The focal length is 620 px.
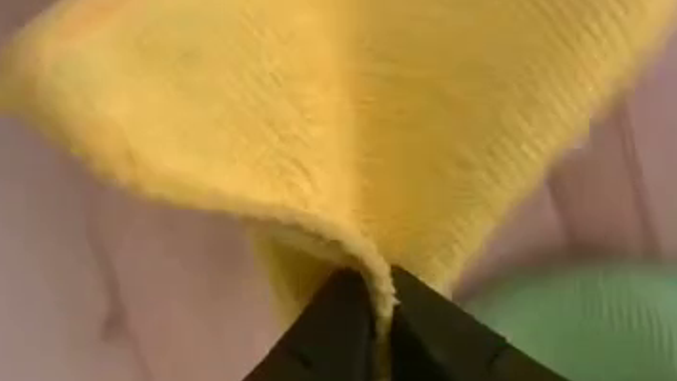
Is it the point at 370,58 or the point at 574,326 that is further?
the point at 574,326

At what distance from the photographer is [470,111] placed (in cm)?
12.7

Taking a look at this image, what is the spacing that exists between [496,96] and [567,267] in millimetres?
75

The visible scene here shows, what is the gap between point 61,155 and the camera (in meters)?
0.167

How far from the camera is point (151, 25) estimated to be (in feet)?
0.368

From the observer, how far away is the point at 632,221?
7.02 inches

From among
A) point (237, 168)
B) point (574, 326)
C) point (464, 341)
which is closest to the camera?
point (464, 341)

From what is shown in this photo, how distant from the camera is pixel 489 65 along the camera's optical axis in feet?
0.424

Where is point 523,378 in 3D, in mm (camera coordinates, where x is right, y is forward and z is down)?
(20, 67, 20)

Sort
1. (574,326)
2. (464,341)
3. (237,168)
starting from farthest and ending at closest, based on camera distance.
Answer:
(574,326)
(237,168)
(464,341)

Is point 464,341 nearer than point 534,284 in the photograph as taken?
Yes

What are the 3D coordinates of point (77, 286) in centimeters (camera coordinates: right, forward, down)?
(-7.5, 17.6, 2.8)

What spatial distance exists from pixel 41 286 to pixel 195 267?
45mm

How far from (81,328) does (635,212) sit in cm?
16.4

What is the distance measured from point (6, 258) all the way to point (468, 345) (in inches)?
5.81

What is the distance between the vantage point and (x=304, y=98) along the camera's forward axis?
0.398ft

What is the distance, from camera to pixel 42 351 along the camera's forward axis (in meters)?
0.180

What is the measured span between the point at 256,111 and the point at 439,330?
0.058 m

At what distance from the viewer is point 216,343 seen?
0.598 feet

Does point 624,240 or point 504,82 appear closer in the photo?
point 504,82

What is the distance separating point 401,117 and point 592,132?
2.88 inches

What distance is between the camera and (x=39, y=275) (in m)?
0.175

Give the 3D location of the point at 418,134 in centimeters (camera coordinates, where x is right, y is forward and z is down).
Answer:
(1.6, 12.6, -1.1)
